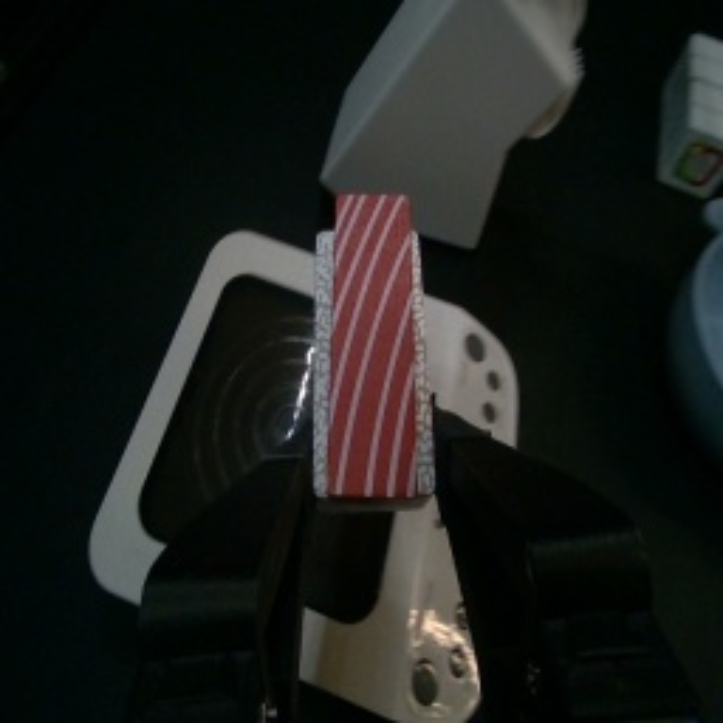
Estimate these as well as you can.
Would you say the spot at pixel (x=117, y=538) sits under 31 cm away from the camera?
yes
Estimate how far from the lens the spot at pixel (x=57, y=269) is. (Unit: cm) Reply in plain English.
Depth: 20.7 cm.
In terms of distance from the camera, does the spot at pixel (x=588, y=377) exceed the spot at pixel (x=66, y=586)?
yes
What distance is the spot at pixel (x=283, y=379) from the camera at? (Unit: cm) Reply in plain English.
The spot at pixel (x=283, y=379) sits about 19.3 cm away.
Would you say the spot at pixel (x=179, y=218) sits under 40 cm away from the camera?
yes
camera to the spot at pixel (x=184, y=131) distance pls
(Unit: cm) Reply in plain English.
23.4 cm or so.
